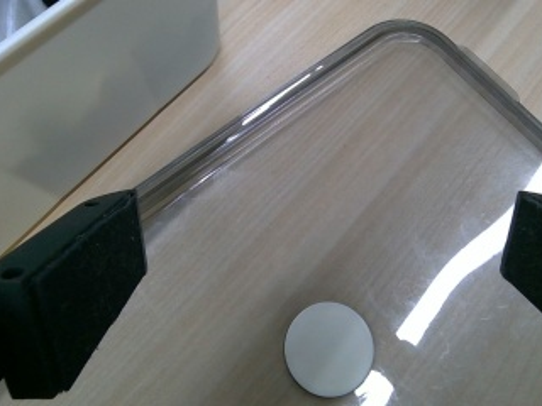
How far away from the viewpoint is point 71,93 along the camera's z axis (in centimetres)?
12.6

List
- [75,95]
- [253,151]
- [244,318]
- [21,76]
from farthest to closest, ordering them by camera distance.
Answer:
[253,151], [244,318], [75,95], [21,76]

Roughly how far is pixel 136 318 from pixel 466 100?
184 millimetres

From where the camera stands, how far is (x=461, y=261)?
0.154m

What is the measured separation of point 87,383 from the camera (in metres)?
0.143

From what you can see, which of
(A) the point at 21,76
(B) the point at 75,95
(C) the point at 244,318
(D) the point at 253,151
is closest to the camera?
(A) the point at 21,76

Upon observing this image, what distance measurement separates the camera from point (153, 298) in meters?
0.152

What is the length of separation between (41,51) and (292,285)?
0.115 meters

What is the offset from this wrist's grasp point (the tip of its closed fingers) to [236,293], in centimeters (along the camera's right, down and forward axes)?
(-3.3, 3.1, 4.1)

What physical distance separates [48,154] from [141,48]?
51 mm

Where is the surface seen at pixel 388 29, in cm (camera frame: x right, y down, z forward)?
(6.4, -9.3, 19.2)

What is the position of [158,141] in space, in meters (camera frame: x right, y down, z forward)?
(-0.052, -0.029, 0.175)

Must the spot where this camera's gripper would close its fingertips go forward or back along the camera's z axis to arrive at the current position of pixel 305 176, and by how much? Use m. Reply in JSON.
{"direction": "forward", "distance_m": 0.056}

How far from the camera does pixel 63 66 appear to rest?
0.379 feet

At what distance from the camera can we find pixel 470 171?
16.7 centimetres

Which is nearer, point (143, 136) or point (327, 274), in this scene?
point (327, 274)

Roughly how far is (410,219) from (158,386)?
0.406ft

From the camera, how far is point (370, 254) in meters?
0.155

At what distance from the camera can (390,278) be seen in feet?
0.499

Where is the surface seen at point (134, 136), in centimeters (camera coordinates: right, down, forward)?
(-6.3, -3.1, 17.5)

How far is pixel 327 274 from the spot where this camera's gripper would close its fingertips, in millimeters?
48

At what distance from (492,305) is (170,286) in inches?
5.30

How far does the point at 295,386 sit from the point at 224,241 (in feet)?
0.212

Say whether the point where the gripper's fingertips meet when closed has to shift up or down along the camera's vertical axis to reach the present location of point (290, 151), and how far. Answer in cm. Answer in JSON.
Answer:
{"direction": "up", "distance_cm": 3.1}

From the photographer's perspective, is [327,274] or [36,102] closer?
[36,102]

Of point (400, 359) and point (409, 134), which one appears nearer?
point (400, 359)

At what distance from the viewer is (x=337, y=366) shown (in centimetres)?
13.8
